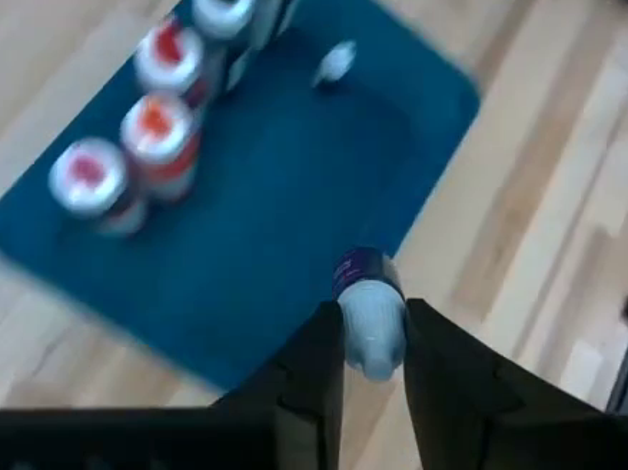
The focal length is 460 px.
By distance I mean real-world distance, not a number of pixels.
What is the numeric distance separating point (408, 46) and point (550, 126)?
180 mm

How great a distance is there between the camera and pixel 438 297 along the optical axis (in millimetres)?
351

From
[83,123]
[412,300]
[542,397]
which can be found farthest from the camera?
[83,123]

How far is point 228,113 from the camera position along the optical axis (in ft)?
1.070

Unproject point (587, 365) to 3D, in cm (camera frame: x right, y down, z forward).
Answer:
(23.1, 11.0, 37.7)

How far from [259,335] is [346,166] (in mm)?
137

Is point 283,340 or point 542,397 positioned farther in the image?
point 283,340

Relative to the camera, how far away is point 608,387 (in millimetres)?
380

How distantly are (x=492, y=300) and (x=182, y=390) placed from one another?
0.789ft

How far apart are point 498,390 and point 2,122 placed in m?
0.325

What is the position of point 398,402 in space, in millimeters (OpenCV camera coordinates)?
(61, 121, 331)

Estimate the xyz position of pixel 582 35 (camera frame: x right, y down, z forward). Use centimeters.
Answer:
(25.7, -19.1, 43.0)

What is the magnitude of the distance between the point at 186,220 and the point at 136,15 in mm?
144

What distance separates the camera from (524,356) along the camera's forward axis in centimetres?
36.3

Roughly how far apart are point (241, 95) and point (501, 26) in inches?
9.68

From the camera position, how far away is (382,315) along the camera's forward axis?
0.325 ft

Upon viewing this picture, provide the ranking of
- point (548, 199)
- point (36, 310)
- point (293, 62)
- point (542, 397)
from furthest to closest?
point (548, 199)
point (293, 62)
point (36, 310)
point (542, 397)

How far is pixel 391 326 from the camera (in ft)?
0.321

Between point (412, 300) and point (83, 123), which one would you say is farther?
point (83, 123)

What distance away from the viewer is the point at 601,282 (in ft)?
1.292

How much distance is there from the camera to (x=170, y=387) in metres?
0.295

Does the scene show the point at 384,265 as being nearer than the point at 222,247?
Yes

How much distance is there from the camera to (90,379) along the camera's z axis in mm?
284
